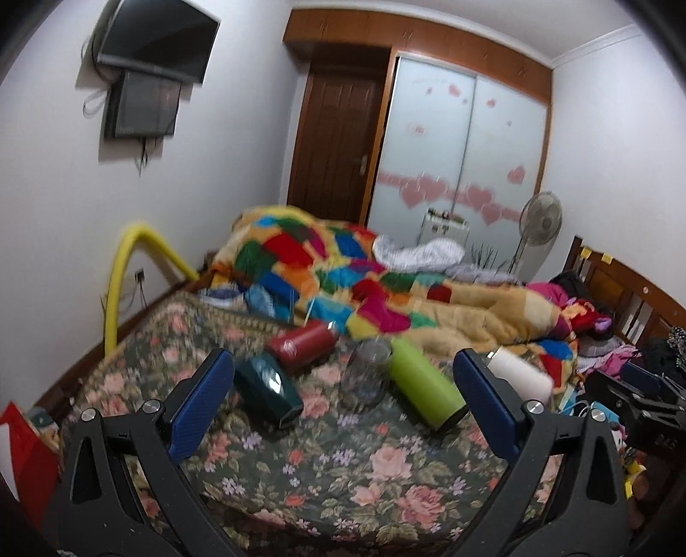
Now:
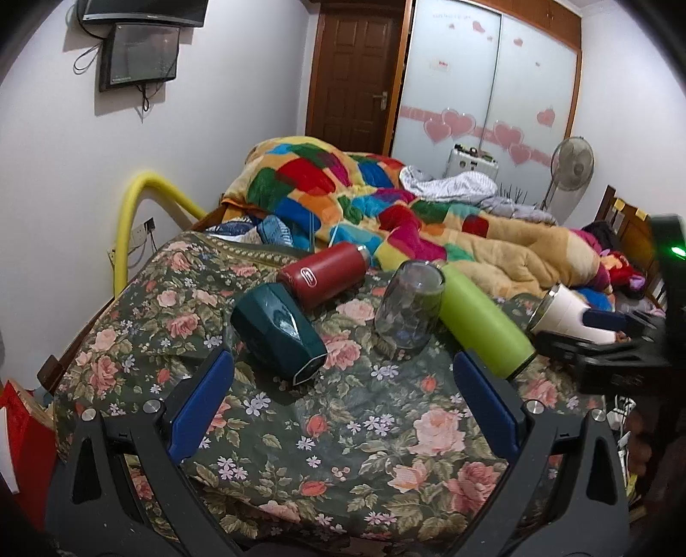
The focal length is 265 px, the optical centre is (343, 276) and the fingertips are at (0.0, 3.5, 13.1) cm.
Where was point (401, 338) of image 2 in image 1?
[361, 395]
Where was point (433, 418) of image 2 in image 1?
[385, 454]
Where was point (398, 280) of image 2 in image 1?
[356, 354]
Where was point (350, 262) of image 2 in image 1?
[322, 338]
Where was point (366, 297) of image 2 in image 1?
[335, 362]
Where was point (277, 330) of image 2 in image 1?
[266, 386]
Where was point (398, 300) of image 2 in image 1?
[357, 368]
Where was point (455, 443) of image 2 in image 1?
[403, 472]
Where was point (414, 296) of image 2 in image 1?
[368, 366]
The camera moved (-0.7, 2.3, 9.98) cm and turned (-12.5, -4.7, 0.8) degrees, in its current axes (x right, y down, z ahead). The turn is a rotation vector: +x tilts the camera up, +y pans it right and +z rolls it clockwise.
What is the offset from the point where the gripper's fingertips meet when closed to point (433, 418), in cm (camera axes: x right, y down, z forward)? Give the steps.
In image 1: (385, 454)
Lens distortion: too large to triangulate
Estimated depth ~ 22.7 cm
Right of the camera ~ 9.0 cm
Down from the camera ~ 14.3 cm
Offset = (right, down, depth) - fingertips = (9.0, 14.3, 22.7) - (0.0, 3.5, 13.1) = (9.0, 10.8, 9.6) cm
If I closed now, would that point be between the fingertips? no
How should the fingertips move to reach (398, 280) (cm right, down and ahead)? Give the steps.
In image 1: (356, 354)
Lens distortion: small
With the camera's turn undone = (356, 354) rotated by (12.5, 4.7, -0.8) degrees = (378, 294)
Shift in x = 378 - 398 = -20 px
Pixels from centre = 378 - 343 = 35 px
Depth = (focal length * move right - pixels from centre * move ahead) / shift = (265 * (-0.7) - 35 * 9.98) / (-20) = (-185.5 - 349.3) / (-20) = -534.8 / (-20) = 26.7 cm
Right of the camera = (x - centre x) * depth / focal length = (398 - 343) * 26.7 / 265 = 5.5 cm
Down from the camera = (y - centre y) * depth / focal length = (280 - 276) * 26.7 / 265 = 0.4 cm
Offset = (right, down, depth) - fingertips = (5.5, 0.4, 26.7) - (0.0, 3.5, 13.1) = (5.5, -3.1, 13.6) cm
If I closed now, would that point be between the fingertips? no
